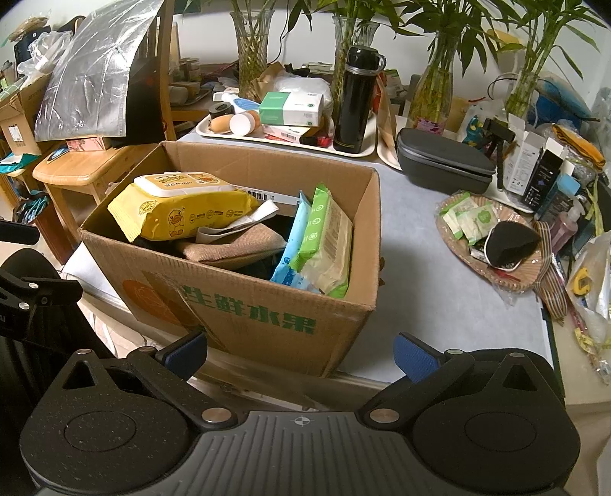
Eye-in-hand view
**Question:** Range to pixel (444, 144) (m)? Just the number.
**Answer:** 0.52

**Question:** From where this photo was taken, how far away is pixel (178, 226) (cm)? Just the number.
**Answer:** 22

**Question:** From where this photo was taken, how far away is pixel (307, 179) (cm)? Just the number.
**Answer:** 30

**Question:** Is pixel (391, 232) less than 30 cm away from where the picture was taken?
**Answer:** No

